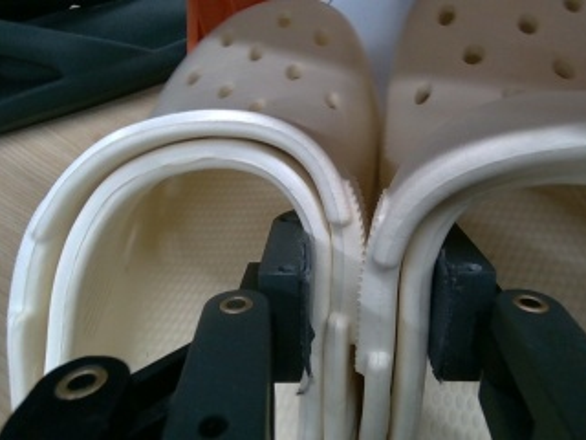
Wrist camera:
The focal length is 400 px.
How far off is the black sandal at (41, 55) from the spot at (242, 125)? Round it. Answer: ~26 cm
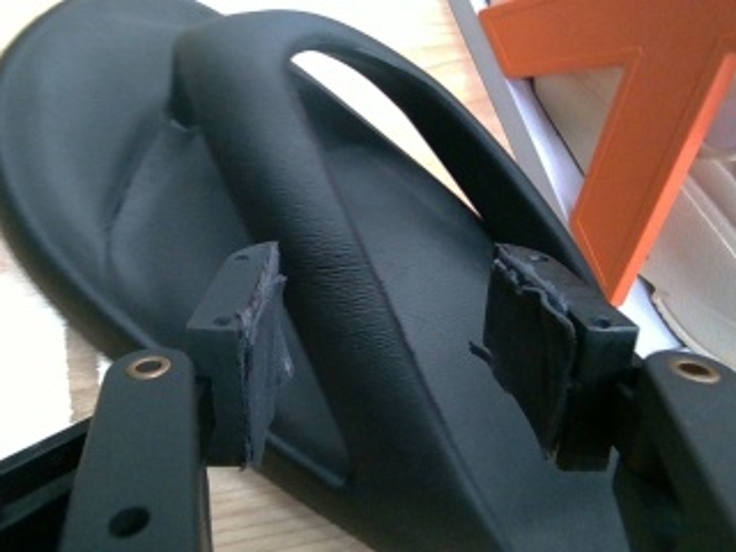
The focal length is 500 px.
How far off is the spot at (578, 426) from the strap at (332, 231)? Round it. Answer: ~6 cm
